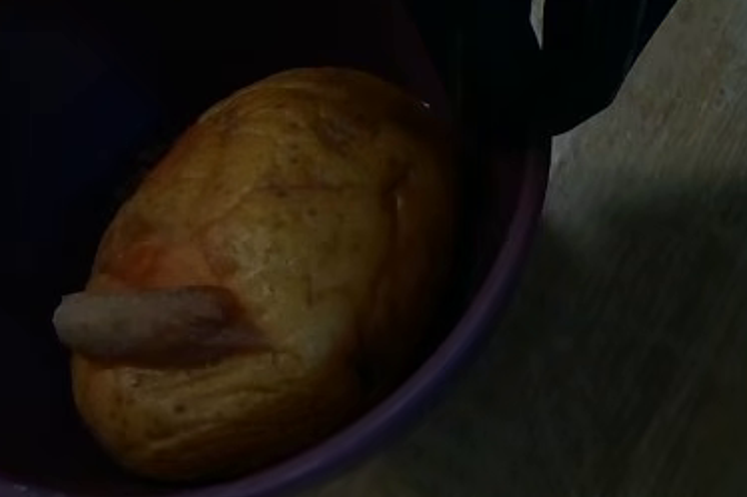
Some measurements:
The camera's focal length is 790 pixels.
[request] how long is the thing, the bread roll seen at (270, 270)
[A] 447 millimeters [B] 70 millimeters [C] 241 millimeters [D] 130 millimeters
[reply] B
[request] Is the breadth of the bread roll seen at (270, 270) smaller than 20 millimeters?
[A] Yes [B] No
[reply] B
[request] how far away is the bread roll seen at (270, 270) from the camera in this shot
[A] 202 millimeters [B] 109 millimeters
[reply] B
